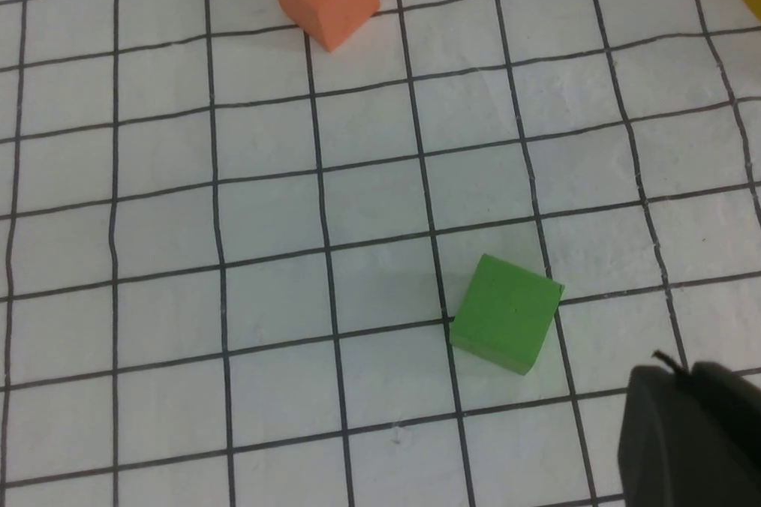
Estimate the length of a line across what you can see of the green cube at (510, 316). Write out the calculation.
Physical span ≈ 3.5 cm
Endpoints: (464, 296), (547, 332)
Span in the image = √((547 - 464)² + (332 - 296)²) = 90 px
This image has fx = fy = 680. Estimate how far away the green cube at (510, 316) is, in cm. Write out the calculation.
Depth = focal length × physical span / span in the image = 680 × 3.5 / 90 = 26.4 cm
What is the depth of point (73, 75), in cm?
33.9
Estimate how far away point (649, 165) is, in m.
0.316
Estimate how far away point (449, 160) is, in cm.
32.0
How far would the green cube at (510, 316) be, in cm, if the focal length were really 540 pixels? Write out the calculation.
Depth = focal length × physical span / span in the image = 540 × 3.5 / 90 = 21.0 cm
